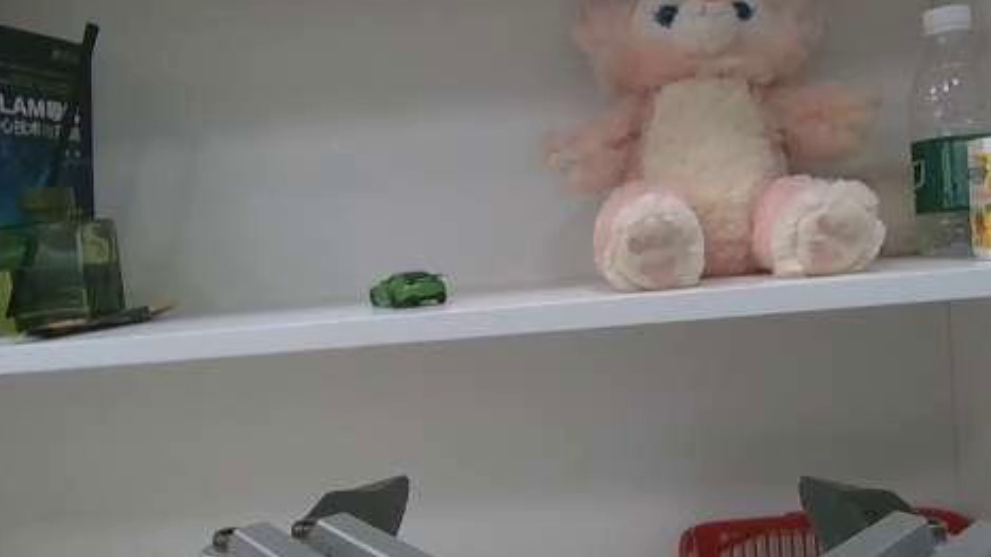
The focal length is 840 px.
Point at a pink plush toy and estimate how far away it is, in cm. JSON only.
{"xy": [698, 43], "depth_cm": 61.2}
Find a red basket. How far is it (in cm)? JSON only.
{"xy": [775, 538], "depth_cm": 75.1}
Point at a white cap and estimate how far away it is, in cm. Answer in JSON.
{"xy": [949, 18], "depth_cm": 59.3}
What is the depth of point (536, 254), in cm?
76.3
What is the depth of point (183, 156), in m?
0.79
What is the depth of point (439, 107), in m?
0.76
